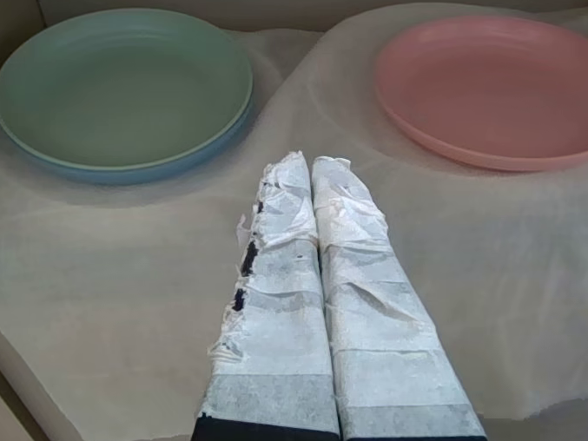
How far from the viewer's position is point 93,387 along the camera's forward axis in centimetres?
46.6

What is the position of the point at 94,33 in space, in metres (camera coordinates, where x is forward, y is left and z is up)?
(0.488, 0.177, 0.166)

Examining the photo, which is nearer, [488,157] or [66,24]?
[488,157]

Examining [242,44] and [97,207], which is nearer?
[97,207]

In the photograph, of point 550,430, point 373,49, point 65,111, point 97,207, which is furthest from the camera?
point 550,430

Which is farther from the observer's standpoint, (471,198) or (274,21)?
(274,21)

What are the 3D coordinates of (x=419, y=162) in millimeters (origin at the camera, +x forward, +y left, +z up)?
(413, -90, 42)

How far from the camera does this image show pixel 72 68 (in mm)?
469

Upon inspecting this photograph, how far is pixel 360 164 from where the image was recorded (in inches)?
16.46

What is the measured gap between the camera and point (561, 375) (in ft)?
1.582

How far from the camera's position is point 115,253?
38.1 centimetres

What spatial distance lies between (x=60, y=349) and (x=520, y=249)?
354 mm

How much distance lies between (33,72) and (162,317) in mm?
226

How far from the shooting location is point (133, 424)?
508mm

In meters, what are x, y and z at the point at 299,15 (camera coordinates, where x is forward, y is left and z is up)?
(0.628, -0.005, 0.229)

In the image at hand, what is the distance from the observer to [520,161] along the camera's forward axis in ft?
1.275

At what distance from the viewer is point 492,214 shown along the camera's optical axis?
40.1cm

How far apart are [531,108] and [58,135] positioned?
1.221 feet

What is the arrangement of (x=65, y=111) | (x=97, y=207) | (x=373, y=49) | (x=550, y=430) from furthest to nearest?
(x=550, y=430), (x=373, y=49), (x=65, y=111), (x=97, y=207)

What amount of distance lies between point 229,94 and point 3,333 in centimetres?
25.7

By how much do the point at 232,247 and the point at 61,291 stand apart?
12.8cm

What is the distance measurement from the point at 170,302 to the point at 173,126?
5.35 inches

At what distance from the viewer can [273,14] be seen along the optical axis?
2.054ft
